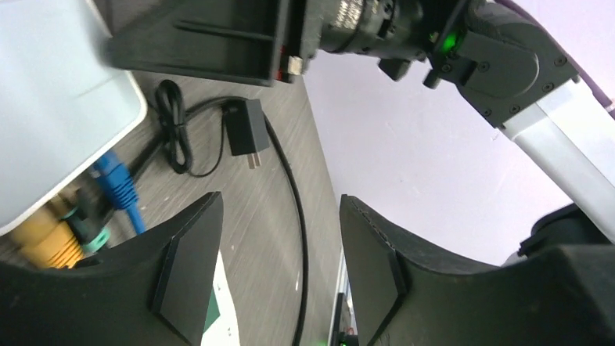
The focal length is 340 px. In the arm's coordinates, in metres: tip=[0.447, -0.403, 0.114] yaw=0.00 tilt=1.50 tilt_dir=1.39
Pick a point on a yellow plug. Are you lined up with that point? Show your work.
Yellow plug: at (43, 236)
Spot straight below the gripper: (115, 226)
Gap right in the picture ≈ -0.046 m
Gap up in the picture ≈ -0.019 m
Picture right, in the arm's axes = (cos(yaw), sin(yaw)) = (cos(0.00), sin(0.00)) = (1.000, 0.000)
Picture up, in the arm's axes = (-sin(yaw), cos(yaw)) = (0.000, 1.000)
Move = gap right × picture right + gap up × picture up = -0.046 × (1.000, 0.000) + (-0.019) × (0.000, 1.000) = (-0.046, -0.019) m
Goal = tip + move = (0.447, -0.403) + (-0.046, -0.019) = (0.401, -0.422) m
Length of the move = √((-0.046)² + (-0.019)²) = 0.050 m
Lined up (within 0.02 m)? 0.050 ≥ 0.02, so no
